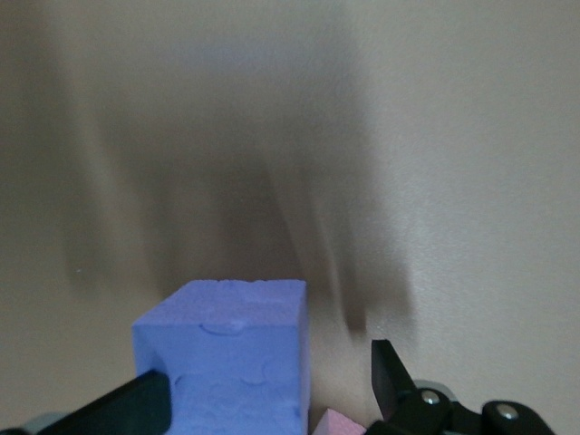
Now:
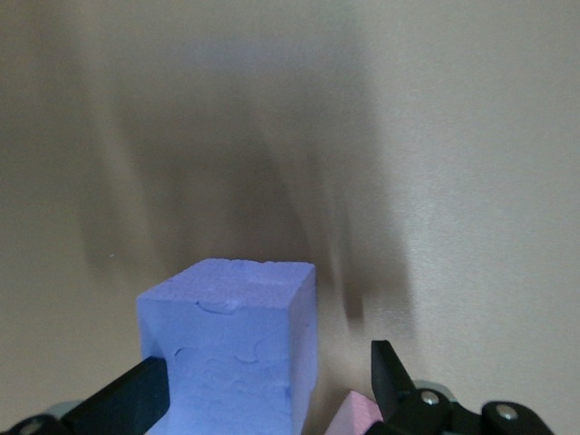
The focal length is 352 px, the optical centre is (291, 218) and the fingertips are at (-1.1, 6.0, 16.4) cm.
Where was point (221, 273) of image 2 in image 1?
[214, 294]
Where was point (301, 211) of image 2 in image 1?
[292, 223]
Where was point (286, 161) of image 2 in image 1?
[277, 169]
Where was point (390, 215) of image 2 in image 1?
[385, 222]
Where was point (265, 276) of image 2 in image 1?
[261, 295]
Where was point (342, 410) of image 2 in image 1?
[319, 430]
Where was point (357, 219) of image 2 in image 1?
[351, 229]
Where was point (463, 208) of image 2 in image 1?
[459, 213]
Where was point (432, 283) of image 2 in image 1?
[431, 289]
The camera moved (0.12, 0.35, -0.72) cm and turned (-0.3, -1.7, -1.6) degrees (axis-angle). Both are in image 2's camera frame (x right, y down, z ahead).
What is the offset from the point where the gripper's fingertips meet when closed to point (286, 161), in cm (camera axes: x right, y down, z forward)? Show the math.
In image 1: (277, 169)
Lens distortion: small
With the camera's turn undone = (277, 169) rotated by (0.3, 1.7, 1.6) degrees = (289, 167)
Disparity in y = 167 - 161 = 6 px, too small to triangulate
Estimated depth ≈ 16.9 cm
Right of the camera = (x - centre x) · depth / focal length = (286 - 291) · 16.9 / 352 = -0.2 cm
Down from the camera = (y - centre y) · depth / focal length = (161 - 218) · 16.9 / 352 = -2.7 cm
Offset = (right, down, depth) - fingertips = (-0.2, -2.7, 16.9) - (-1.1, 6.0, 16.4) = (0.9, -8.7, 0.5) cm
Is that point where the fingertips would close? no
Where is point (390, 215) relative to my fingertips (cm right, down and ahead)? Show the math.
In image 1: (385, 222)
Lens distortion: small
With the camera's turn undone = (385, 222) rotated by (0.3, 1.7, 1.6) degrees = (396, 223)
Disparity in y = 223 - 215 = 8 px, too small to triangulate
Estimated depth ≈ 16.6 cm
Right of the camera = (x - centre x) · depth / focal length = (390 - 291) · 16.6 / 352 = 4.7 cm
Down from the camera = (y - centre y) · depth / focal length = (215 - 218) · 16.6 / 352 = -0.1 cm
Offset = (right, down, depth) - fingertips = (4.7, -0.1, 16.6) - (-1.1, 6.0, 16.4) = (5.8, -6.1, 0.2) cm
Is that point where the fingertips would close? no
